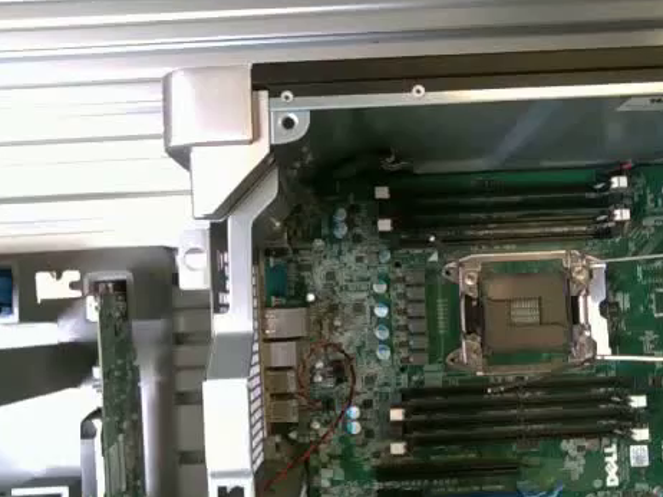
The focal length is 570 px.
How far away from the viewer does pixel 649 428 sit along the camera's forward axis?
1.122 feet

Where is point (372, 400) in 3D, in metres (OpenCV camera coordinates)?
(0.026, 0.096, 0.352)

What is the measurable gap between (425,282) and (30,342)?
26.4cm

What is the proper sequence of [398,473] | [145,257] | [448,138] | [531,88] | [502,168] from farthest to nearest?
1. [145,257]
2. [502,168]
3. [398,473]
4. [448,138]
5. [531,88]

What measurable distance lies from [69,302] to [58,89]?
14.9cm

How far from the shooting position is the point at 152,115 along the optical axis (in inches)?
15.80

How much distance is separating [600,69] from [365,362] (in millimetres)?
215

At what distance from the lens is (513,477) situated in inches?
13.50

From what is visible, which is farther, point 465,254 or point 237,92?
point 465,254

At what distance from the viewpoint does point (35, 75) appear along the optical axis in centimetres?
41.0

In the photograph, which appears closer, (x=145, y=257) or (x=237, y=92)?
(x=237, y=92)

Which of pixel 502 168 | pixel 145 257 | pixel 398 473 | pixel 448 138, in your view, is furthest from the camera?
pixel 145 257

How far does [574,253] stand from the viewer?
357mm

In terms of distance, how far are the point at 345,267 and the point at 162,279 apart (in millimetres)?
125

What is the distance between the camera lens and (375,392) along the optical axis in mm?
353

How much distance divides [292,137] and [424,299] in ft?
0.553

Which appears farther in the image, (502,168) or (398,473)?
(502,168)

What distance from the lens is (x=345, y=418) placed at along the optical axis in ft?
1.152

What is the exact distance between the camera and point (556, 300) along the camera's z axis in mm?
354

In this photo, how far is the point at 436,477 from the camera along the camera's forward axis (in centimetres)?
34.0

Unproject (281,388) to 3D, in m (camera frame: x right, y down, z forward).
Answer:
(-0.030, 0.085, 0.340)

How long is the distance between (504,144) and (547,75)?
0.102 m

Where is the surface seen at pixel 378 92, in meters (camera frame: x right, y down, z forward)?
(0.018, -0.059, 0.218)
